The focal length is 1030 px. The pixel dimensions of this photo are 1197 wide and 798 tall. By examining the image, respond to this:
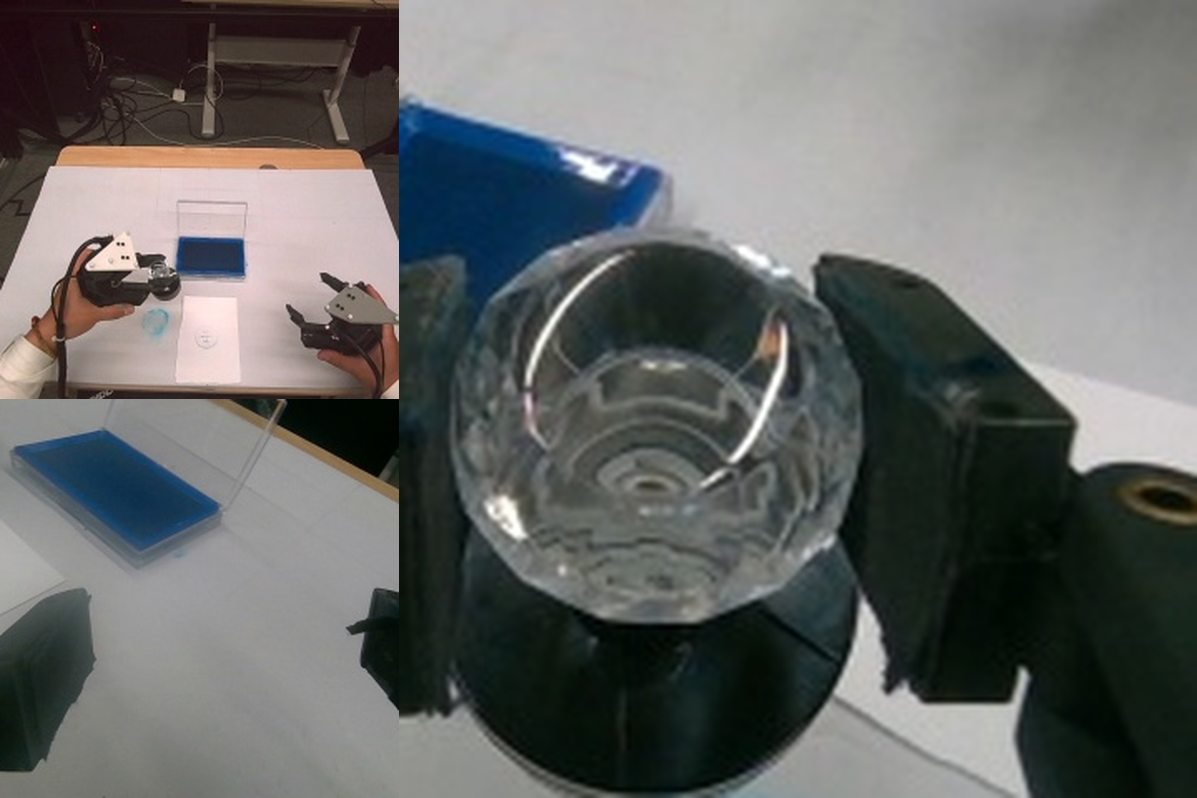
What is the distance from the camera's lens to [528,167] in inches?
10.98

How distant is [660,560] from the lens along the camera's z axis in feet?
0.28

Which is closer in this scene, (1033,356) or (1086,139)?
(1033,356)

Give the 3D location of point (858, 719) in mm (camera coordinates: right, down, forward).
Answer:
(12, 66, 216)

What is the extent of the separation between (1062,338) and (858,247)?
5.7cm

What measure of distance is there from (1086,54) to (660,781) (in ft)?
0.97

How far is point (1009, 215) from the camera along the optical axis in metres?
0.30

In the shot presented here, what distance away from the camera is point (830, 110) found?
0.32m

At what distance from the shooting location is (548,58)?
12.85 inches

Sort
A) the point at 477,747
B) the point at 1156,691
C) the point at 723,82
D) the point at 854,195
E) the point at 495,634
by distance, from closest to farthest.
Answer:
the point at 1156,691 → the point at 495,634 → the point at 477,747 → the point at 854,195 → the point at 723,82

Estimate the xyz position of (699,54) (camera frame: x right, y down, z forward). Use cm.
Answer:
(-3.3, -11.1, 33.1)

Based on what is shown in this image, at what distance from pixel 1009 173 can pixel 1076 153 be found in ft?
0.07

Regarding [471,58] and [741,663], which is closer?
[741,663]

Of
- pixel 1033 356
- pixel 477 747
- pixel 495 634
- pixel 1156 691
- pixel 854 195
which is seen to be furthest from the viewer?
pixel 854 195

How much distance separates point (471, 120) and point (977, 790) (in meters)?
0.23

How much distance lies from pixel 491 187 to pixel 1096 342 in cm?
16.3

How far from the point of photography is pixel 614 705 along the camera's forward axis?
106mm

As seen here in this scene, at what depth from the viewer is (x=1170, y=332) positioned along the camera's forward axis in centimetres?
28.2

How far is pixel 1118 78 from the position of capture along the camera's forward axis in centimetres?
33.6

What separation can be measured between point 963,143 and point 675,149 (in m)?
0.08

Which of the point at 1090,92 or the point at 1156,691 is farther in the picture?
the point at 1090,92

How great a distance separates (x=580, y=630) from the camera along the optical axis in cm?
10.7

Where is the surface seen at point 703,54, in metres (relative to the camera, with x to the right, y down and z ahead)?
(-0.031, -0.111, 0.332)
